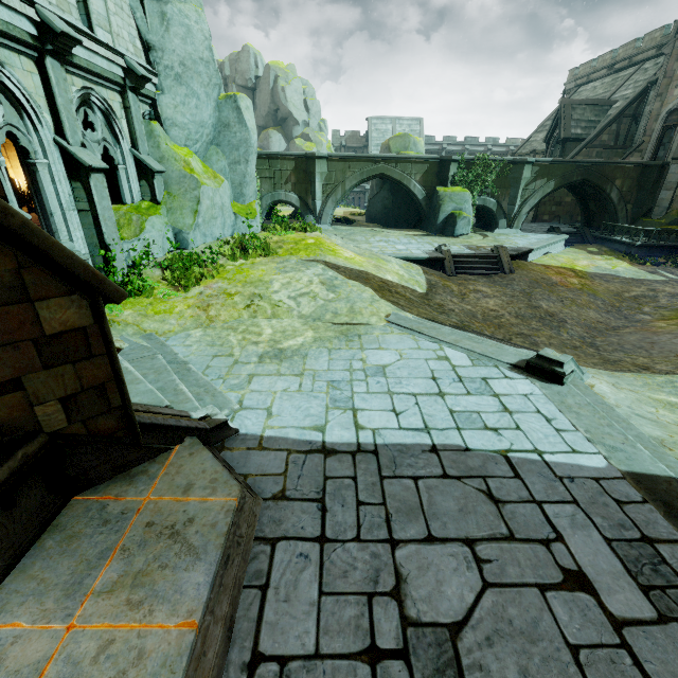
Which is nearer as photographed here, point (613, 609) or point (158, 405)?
point (613, 609)

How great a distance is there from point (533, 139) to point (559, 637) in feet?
166

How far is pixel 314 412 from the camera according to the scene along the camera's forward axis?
17.6 ft

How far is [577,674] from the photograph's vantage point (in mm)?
2555

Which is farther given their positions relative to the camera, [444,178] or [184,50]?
[444,178]

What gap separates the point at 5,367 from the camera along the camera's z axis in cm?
286

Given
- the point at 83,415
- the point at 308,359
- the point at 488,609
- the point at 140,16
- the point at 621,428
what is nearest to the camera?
the point at 488,609

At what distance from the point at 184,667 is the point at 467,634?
7.10 ft

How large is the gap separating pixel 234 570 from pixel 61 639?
4.06 ft

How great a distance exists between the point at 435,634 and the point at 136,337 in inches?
295

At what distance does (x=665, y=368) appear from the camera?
882 cm

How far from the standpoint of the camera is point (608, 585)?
314 cm

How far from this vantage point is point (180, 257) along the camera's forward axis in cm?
1037

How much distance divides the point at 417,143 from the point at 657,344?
2220 cm

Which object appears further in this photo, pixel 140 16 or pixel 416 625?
pixel 140 16

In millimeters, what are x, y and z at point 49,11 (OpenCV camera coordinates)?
(-6143, -6952, 7188)

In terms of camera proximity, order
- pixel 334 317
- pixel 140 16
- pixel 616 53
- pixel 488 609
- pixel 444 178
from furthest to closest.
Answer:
1. pixel 616 53
2. pixel 444 178
3. pixel 140 16
4. pixel 334 317
5. pixel 488 609

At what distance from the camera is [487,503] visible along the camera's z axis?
12.8ft

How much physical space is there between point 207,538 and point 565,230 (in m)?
33.2

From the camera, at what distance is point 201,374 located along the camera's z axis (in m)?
6.16

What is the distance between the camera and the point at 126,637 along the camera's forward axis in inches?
97.1

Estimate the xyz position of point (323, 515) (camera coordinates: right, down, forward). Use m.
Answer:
(-0.17, 1.93, 3.72)

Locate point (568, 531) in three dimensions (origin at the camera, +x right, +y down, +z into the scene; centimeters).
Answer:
(245, 205, 362)
